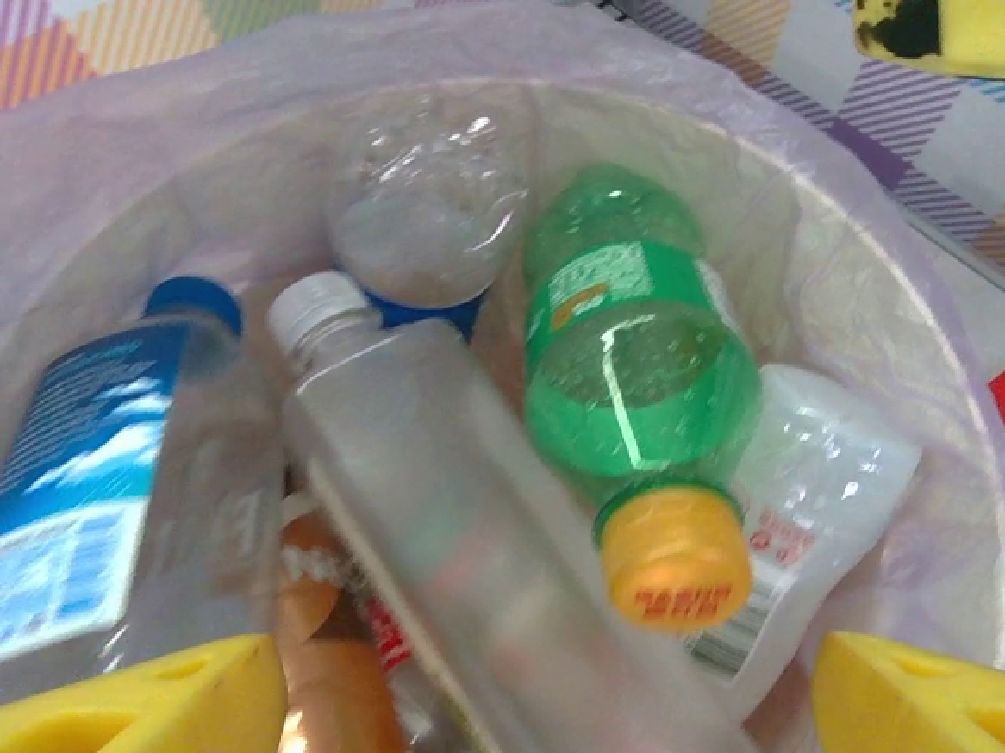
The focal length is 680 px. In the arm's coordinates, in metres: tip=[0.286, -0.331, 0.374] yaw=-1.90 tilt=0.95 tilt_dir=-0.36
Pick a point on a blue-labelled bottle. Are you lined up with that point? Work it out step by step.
Blue-labelled bottle: at (87, 500)
Spot straight below the gripper: (534, 716)
Offset right in the picture ≈ -0.091 m
Offset up in the picture ≈ 0.037 m
Picture right, in the arm's axes = (cos(yaw), sin(yaw)) = (cos(-1.90), sin(-1.90)) = (-0.323, -0.946)
Picture up, in the arm's axes = (-sin(yaw), cos(yaw)) = (0.946, -0.323)
Move = offset right × picture right + offset up × picture up = -0.091 × (-0.323, -0.946) + 0.037 × (0.946, -0.323) = (0.064, 0.074) m
New position = tip + move = (0.286, -0.331) + (0.064, 0.074) = (0.350, -0.257) m
Distance to move = √(0.064² + 0.074²) = 0.098 m
Lined up (within 0.02 m)? 0.098 ≥ 0.02, so no
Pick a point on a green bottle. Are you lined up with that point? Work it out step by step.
Green bottle: at (638, 371)
Spot straight below the gripper: (534, 716)
Offset right in the picture ≈ 0.023 m
Offset up in the picture ≈ 0.071 m
Picture right, in the arm's axes = (cos(yaw), sin(yaw)) = (cos(-1.90), sin(-1.90)) = (-0.323, -0.946)
Picture up, in the arm's axes = (-sin(yaw), cos(yaw)) = (0.946, -0.323)
Move = offset right × picture right + offset up × picture up = 0.023 × (-0.323, -0.946) + 0.071 × (0.946, -0.323) = (0.060, -0.045) m
New position = tip + move = (0.286, -0.331) + (0.060, -0.045) = (0.346, -0.376) m
Distance to move = √(0.060² + (-0.045)²) = 0.075 m
Lined up (within 0.02 m)? 0.075 ≥ 0.02, so no
